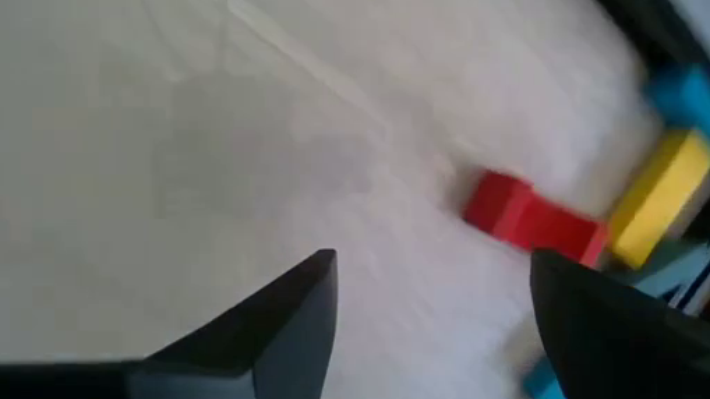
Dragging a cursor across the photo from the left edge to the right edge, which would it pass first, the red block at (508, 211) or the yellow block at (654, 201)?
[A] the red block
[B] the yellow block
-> [A] the red block
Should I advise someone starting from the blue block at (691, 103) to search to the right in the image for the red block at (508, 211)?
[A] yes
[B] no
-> [B] no
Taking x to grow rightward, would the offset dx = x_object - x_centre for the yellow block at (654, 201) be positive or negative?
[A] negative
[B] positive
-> [B] positive
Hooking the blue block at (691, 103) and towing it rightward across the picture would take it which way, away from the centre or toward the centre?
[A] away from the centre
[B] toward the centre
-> [A] away from the centre
